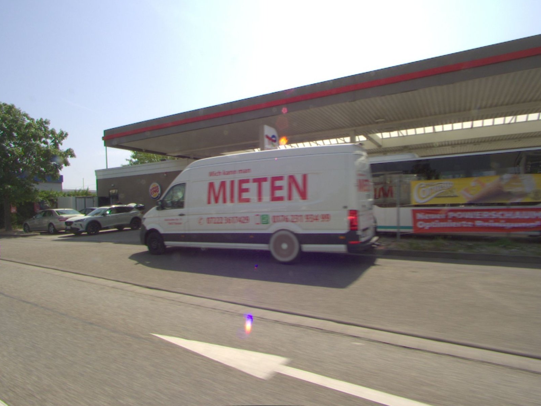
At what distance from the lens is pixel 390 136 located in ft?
75.4

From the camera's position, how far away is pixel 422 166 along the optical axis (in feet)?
38.8

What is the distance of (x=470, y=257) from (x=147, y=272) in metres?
7.78

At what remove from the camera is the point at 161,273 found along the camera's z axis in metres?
7.85

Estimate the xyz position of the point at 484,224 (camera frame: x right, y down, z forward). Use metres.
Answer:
(6.00, 0.58, 9.45)

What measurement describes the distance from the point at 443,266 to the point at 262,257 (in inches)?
180

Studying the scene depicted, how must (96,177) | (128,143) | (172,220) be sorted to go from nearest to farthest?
(172,220)
(128,143)
(96,177)

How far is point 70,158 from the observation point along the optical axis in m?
22.6

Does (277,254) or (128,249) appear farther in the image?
(128,249)

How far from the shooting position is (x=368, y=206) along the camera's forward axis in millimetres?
7859

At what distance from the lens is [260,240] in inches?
327

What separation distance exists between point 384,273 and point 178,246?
576 centimetres

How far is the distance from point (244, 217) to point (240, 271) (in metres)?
1.38

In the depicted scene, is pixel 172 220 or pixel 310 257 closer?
pixel 310 257

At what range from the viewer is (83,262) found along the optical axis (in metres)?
9.75

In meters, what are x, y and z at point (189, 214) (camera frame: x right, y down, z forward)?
(-2.33, 0.32, 9.48)

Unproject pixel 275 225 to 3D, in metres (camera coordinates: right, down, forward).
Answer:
(0.11, 0.54, 8.19)

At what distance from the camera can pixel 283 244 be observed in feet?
26.5

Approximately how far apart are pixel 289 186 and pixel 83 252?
8.26 metres

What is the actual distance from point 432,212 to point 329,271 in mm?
4488

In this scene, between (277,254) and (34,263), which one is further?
(34,263)

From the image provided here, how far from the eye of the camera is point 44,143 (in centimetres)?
2150

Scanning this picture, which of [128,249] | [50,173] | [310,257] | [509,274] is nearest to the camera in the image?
[509,274]
